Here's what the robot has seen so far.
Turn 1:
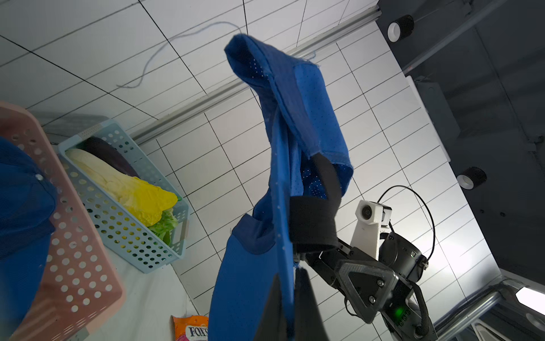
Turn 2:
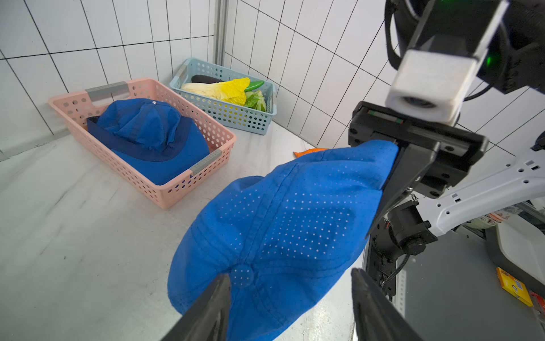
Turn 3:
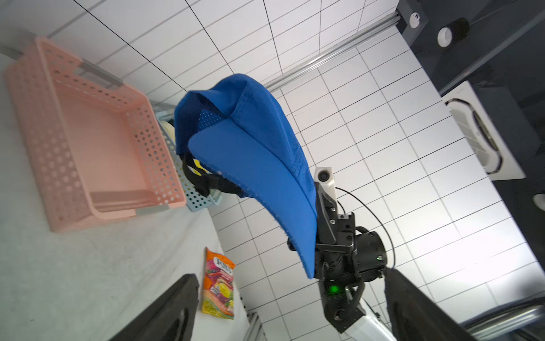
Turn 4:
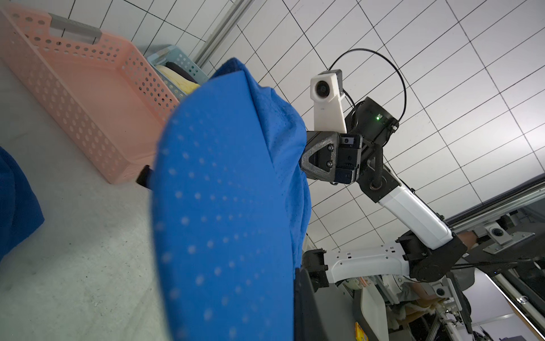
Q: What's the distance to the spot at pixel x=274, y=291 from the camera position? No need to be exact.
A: 7 centimeters.
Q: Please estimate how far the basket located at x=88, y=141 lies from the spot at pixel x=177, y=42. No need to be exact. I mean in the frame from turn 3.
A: 29 centimeters.
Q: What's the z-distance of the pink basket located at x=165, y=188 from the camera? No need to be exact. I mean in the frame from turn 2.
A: 33 centimeters.
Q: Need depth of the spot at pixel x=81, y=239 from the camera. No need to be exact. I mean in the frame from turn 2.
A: 31 centimeters.
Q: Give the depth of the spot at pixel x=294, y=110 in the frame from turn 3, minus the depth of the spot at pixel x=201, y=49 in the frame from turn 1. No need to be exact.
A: 34 centimeters.
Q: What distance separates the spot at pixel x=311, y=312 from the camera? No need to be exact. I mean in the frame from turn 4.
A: 7 centimeters.
